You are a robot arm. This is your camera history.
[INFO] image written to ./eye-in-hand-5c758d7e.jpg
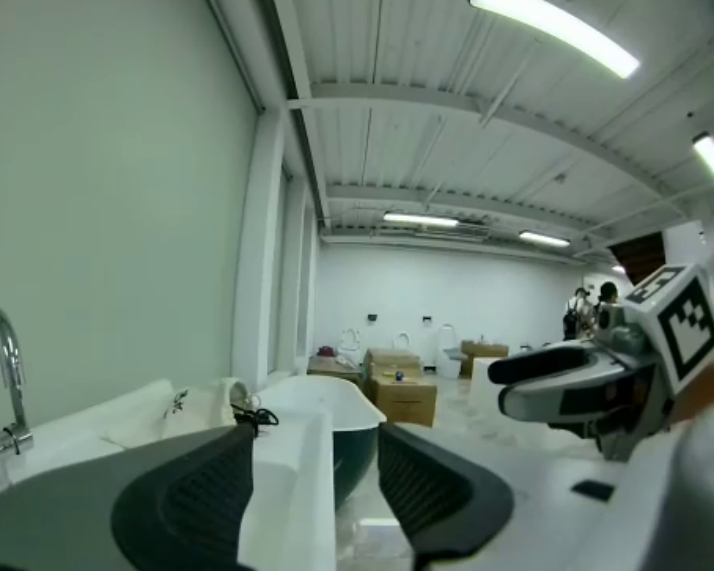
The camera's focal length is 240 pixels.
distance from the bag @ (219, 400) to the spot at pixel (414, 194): 3.73 metres.
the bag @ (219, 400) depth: 0.37 metres.
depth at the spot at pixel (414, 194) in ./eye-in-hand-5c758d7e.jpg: 3.54 metres.
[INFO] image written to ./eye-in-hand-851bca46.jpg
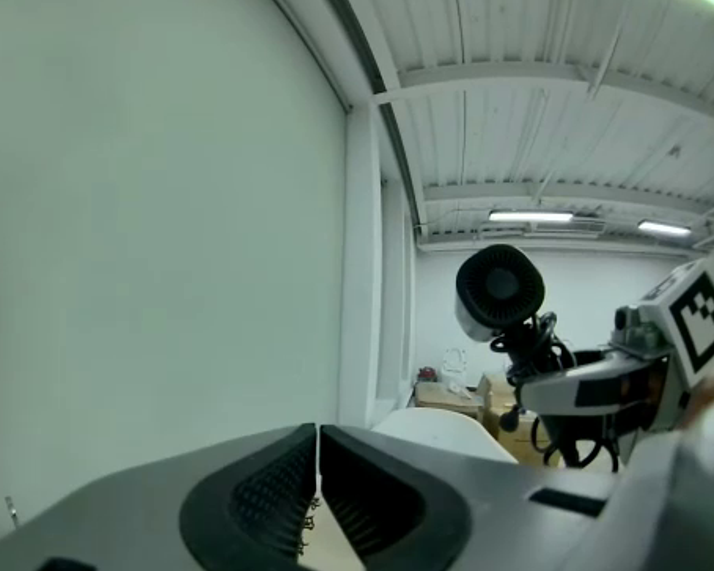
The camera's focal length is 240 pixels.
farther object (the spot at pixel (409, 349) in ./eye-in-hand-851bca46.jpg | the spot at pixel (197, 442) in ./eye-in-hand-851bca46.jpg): The spot at pixel (409, 349) in ./eye-in-hand-851bca46.jpg.
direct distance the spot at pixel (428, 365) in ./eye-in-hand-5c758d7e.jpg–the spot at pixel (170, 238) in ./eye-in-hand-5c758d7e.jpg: 5.03 metres.
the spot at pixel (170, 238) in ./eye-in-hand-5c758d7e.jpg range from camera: 0.73 metres.
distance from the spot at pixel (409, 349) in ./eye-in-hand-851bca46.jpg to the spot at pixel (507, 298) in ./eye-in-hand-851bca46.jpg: 2.99 metres.
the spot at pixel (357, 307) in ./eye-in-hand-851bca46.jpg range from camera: 1.29 metres.
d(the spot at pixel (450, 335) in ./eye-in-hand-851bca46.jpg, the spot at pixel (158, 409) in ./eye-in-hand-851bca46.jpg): 4.53 metres.
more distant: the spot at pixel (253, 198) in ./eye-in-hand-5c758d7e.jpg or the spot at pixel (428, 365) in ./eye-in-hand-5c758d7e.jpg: The spot at pixel (428, 365) in ./eye-in-hand-5c758d7e.jpg.
